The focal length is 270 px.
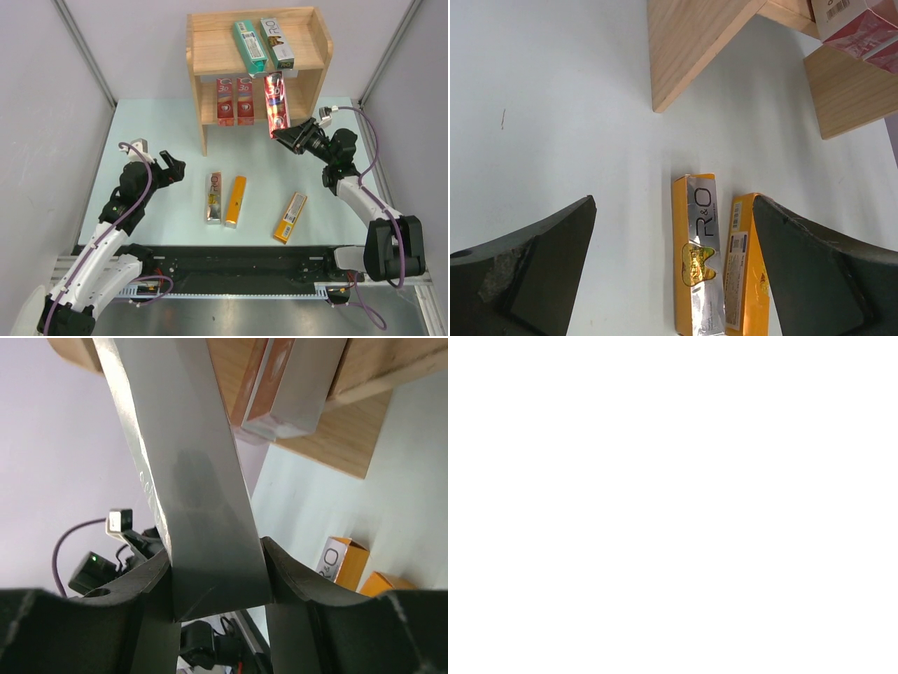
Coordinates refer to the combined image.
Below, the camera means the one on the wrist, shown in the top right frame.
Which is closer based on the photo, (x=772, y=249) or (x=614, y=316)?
(x=772, y=249)

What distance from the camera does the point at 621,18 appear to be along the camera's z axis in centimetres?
42.0

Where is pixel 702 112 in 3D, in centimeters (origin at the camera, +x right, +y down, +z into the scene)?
(4.3, -9.4, 44.5)

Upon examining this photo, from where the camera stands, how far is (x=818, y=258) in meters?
0.082

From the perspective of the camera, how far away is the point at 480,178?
281mm

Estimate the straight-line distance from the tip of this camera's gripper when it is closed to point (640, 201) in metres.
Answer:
0.212

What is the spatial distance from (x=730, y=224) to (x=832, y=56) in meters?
0.433

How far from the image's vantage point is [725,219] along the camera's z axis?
410 millimetres

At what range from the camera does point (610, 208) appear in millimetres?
335

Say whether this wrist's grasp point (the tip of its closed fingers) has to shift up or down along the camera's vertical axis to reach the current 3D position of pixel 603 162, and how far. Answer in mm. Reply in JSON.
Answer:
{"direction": "up", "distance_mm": 28}

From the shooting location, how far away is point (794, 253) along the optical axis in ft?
0.322

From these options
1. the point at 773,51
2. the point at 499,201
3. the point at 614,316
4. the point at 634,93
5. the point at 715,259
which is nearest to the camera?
the point at 499,201

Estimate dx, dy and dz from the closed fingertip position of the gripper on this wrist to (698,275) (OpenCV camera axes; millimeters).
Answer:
(28, 107, 173)

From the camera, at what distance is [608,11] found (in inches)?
16.27

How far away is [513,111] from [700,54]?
22.4 centimetres

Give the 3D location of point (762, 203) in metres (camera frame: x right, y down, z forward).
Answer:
(0.043, 0.016, 0.134)

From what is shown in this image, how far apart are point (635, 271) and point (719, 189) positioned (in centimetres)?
17.3

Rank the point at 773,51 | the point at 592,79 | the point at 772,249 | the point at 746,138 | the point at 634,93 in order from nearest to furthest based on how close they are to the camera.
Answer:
the point at 772,249, the point at 592,79, the point at 634,93, the point at 746,138, the point at 773,51

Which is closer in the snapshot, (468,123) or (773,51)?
(468,123)

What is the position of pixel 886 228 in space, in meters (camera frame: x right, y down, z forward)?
(0.465, 0.129, 0.599)

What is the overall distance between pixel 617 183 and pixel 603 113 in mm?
98

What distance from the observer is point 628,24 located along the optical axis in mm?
424

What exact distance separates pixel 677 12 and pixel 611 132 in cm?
17.8

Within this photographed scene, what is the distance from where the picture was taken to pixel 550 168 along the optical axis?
315 millimetres

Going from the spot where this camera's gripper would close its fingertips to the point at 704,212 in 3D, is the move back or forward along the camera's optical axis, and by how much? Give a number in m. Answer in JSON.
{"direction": "forward", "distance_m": 0.198}

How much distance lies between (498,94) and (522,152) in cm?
7.4

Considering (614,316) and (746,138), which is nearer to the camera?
(614,316)
